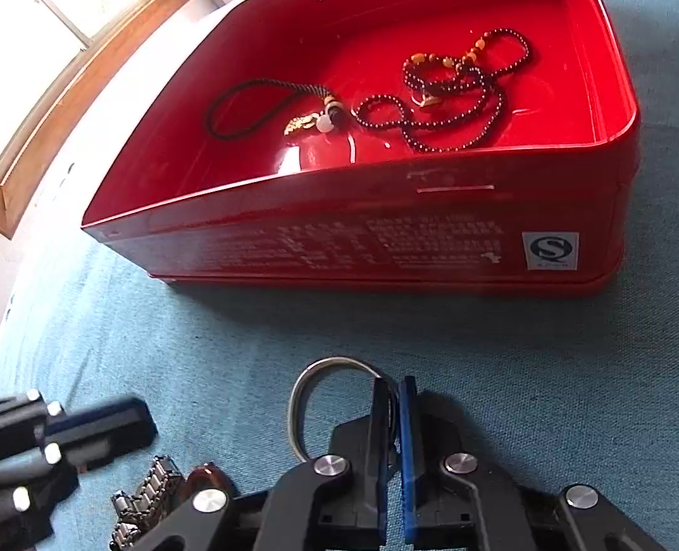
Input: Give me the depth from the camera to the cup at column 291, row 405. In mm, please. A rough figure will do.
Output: no cup in this image
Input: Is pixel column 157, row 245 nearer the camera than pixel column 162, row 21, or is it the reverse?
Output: pixel column 157, row 245
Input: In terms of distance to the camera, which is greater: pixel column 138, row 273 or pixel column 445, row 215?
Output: pixel column 138, row 273
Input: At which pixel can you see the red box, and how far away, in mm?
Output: column 379, row 237, 109 mm
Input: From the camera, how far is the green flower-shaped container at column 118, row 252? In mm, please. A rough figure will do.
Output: not in the image
